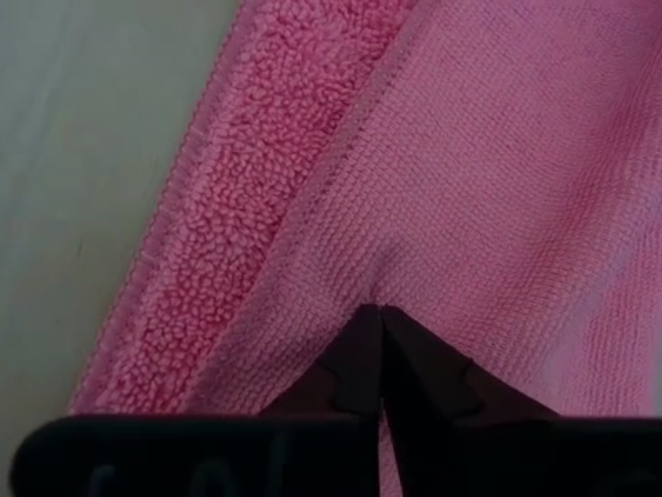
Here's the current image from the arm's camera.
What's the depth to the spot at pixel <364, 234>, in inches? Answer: 4.1 in.
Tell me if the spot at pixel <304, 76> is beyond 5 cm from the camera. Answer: Yes.
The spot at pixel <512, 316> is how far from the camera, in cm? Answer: 11.8 cm.
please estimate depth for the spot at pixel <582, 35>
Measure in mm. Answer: 136 mm.
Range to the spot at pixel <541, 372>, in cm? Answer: 11.9 cm.
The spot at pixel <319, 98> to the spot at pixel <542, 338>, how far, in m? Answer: 0.085 m.
